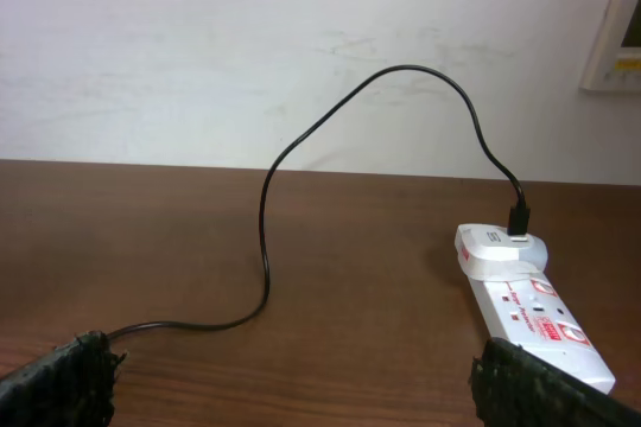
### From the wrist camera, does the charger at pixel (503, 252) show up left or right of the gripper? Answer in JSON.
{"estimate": "right"}

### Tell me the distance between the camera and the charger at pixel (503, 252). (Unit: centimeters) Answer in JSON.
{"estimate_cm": 35.0}

